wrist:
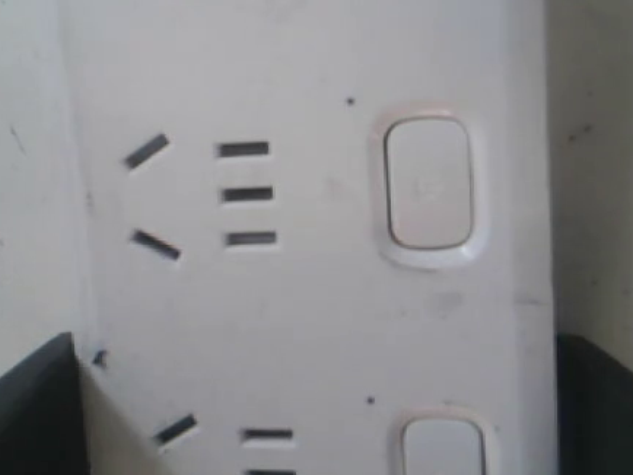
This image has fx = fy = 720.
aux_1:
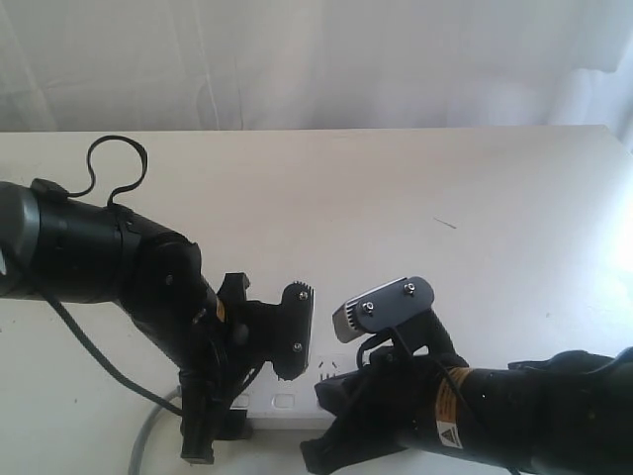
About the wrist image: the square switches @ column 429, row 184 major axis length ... 0.6 inches
